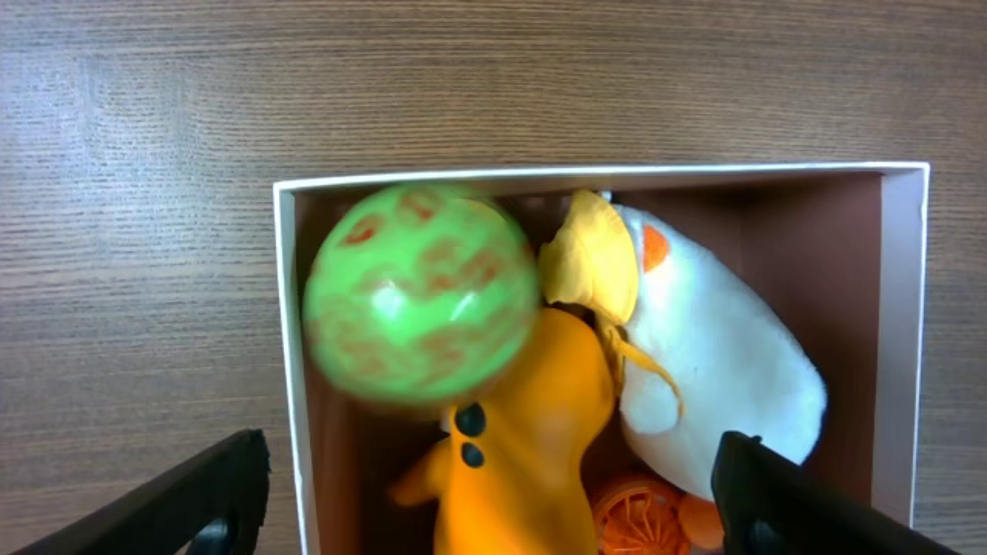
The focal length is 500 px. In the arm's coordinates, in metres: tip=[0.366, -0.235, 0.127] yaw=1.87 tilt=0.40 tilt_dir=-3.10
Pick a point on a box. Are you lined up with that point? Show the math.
Box: pixel (813, 225)
Spot straight below the gripper: (472, 380)
Gap right in the image ≈ 0.132 m
Gap up in the image ≈ 0.049 m
Image right, in the arm's axes = (cos(yaw), sin(yaw)) = (cos(1.87), sin(1.87)) = (-0.295, 0.956)
Image up, in the arm's axes = (-sin(yaw), cos(yaw)) = (-0.956, -0.295)
Move = gap right * image right + gap up * image up = 0.132 * (-0.295, 0.956) + 0.049 * (-0.956, -0.295) = (-0.086, 0.112) m
New position = tip + move = (0.366, -0.235) + (-0.086, 0.112) = (0.280, -0.123) m
Length of the move = sqrt((-0.086)^2 + 0.112^2) = 0.141 m
Lined up (within 0.02 m)? 0.141 >= 0.02, so no
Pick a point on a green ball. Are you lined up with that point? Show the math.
Green ball: pixel (420, 306)
Spot straight below the gripper: (472, 380)
Gap right in the image ≈ -0.016 m
Gap up in the image ≈ 0.024 m
Image right, in the arm's axes = (cos(yaw), sin(yaw)) = (cos(1.87), sin(1.87)) = (-0.295, 0.956)
Image up, in the arm's axes = (-sin(yaw), cos(yaw)) = (-0.956, -0.295)
Move = gap right * image right + gap up * image up = -0.016 * (-0.295, 0.956) + 0.024 * (-0.956, -0.295) = (-0.018, -0.022) m
New position = tip + move = (0.366, -0.235) + (-0.018, -0.022) = (0.348, -0.257) m
Length of the move = sqrt((-0.018)^2 + (-0.022)^2) = 0.028 m
Lined up (within 0.02 m)? 0.028 >= 0.02, so no
